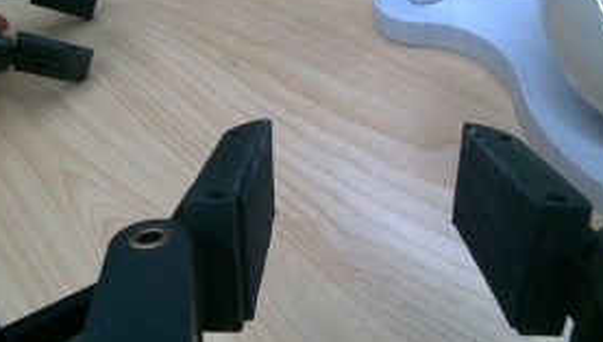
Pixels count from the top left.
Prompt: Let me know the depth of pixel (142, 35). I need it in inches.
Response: 12.5

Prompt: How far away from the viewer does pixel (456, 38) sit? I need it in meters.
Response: 0.235

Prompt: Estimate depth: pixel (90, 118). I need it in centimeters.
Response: 27.6

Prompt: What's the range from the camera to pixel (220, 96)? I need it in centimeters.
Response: 26.1

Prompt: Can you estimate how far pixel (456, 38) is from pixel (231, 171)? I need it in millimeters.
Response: 189

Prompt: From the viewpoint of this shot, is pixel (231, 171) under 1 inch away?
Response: No

